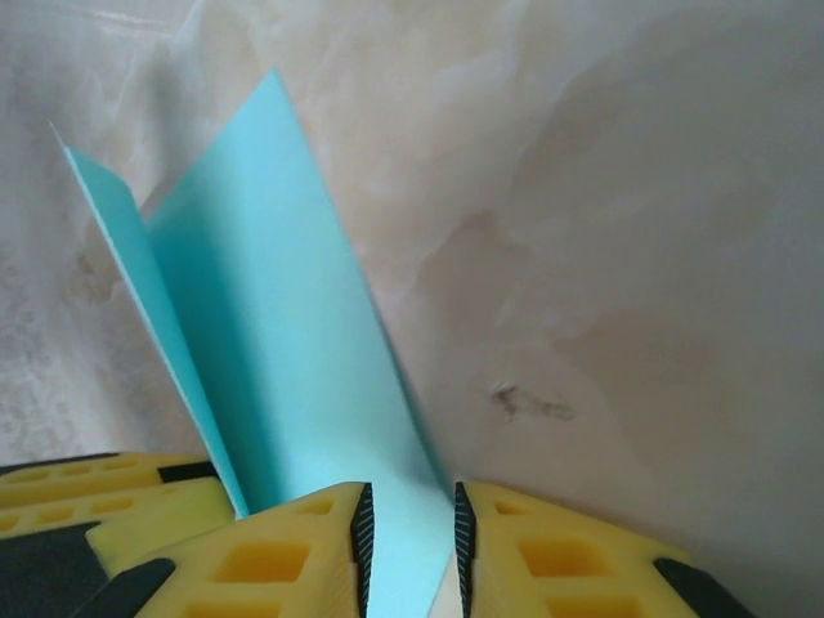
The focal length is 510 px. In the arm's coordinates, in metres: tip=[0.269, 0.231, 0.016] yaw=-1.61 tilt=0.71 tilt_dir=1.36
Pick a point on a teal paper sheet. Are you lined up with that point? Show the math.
Teal paper sheet: at (301, 412)
Going straight down, the gripper lands at: (441, 484)
Offset right in the picture ≈ -0.041 m
Offset up in the picture ≈ 0.001 m
Picture right, in the arm's axes = (cos(yaw), sin(yaw)) = (cos(-1.61), sin(-1.61)) = (-0.039, -0.999)
Picture up, in the arm's axes = (-sin(yaw), cos(yaw)) = (0.999, -0.039)
Move = offset right × picture right + offset up × picture up = -0.041 × (-0.039, -0.999) + 0.001 × (0.999, -0.039) = (0.003, 0.041) m
Target = tip + move = (0.269, 0.231) + (0.003, 0.041) = (0.272, 0.272) m
Length of the move = √(0.003² + 0.041²) = 0.041 m
Lined up (within 0.02 m)? 0.041 ≥ 0.02, so no
